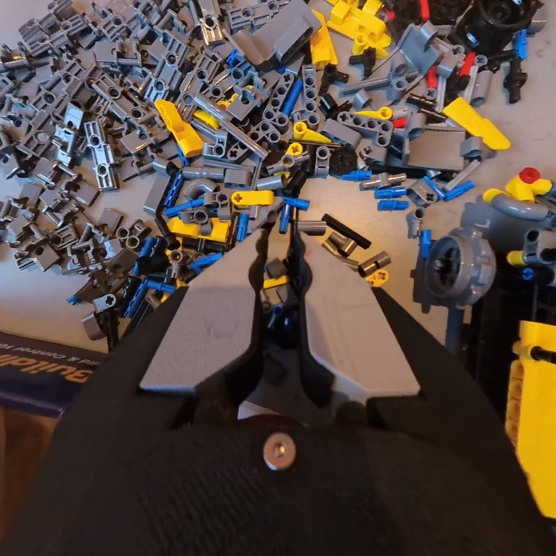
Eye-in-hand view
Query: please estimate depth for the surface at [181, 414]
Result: 6.3cm
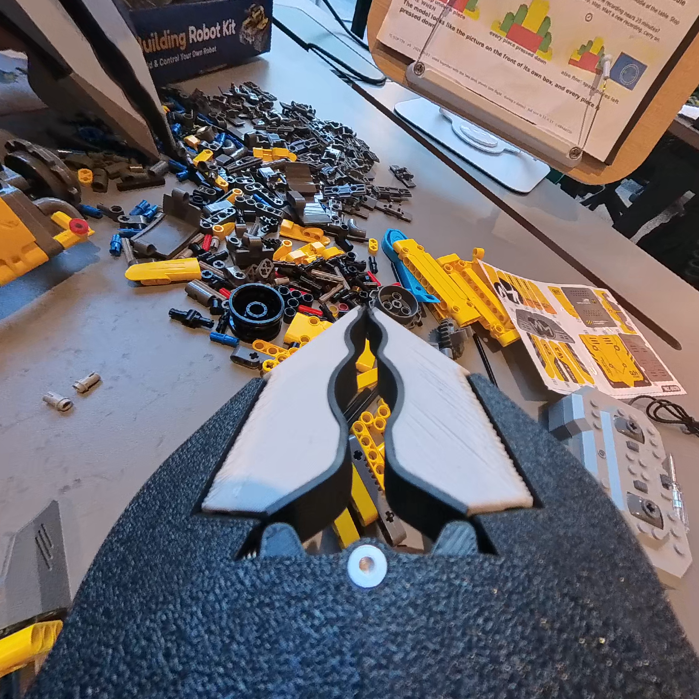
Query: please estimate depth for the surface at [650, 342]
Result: 32.4cm
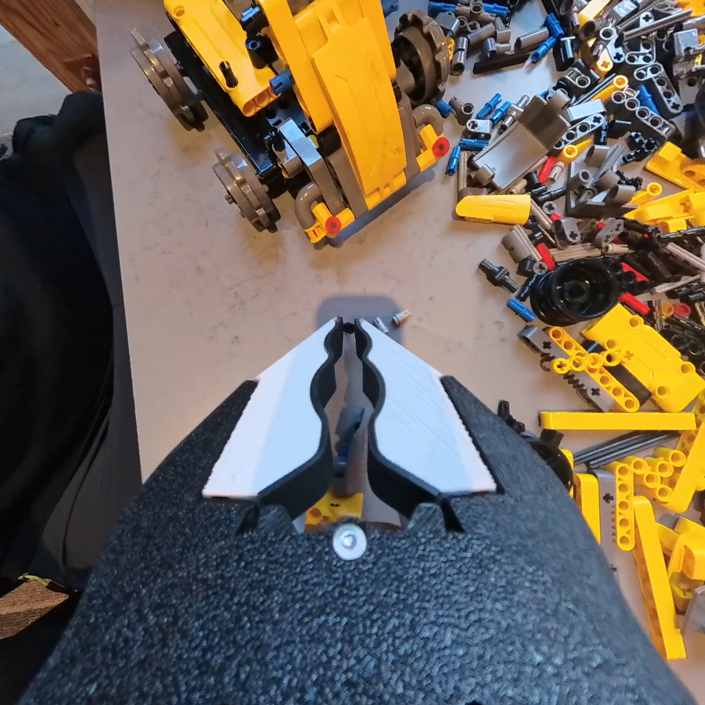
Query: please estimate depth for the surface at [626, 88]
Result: 16.2cm
